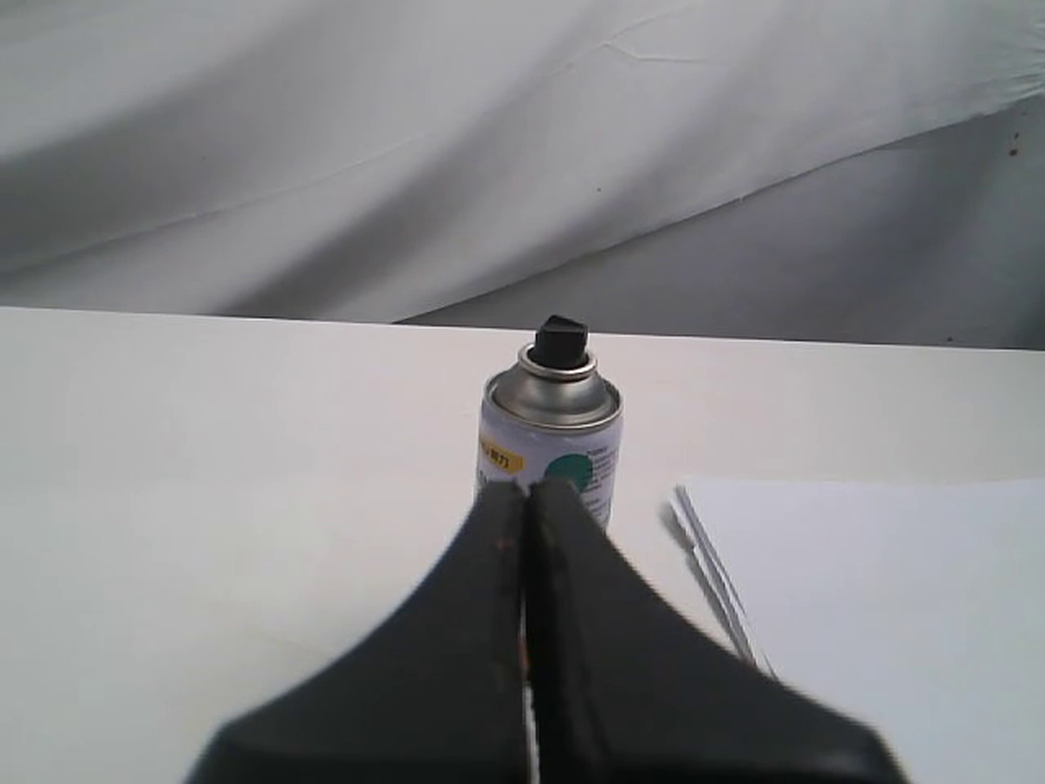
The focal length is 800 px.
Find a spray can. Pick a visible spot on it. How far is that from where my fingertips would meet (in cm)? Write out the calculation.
Where the fingertips would meet: at (530, 570), depth ≈ 12.0 cm
Spray can: at (549, 420), depth ≈ 31.1 cm
Forward = object depth - fingertip depth = 31.1 - 12.0 = 19.1 cm
Right of the fingertips ≈ 1.0 cm
Down from the fingertips ≈ -0.7 cm
Straight-line distance = √(forward² + right² + down²) = √(19.1² + 1.0² + (-0.7)²) = 19.1 cm
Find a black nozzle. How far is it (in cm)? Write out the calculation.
Location: (560, 347)
Edge pixels: (536, 336), (587, 353)
Span in pixels = √((587 - 536)² + (353 - 336)²) = 54 px
Actual span ≈ 2.2 cm
Depth = focal length · actual span / span in pixels = 800 · 2.2 / 54 = 32.6 cm
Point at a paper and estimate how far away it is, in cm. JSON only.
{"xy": [887, 596], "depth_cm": 42.5}
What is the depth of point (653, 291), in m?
1.005
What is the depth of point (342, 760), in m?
0.052
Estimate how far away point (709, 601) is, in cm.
41.4
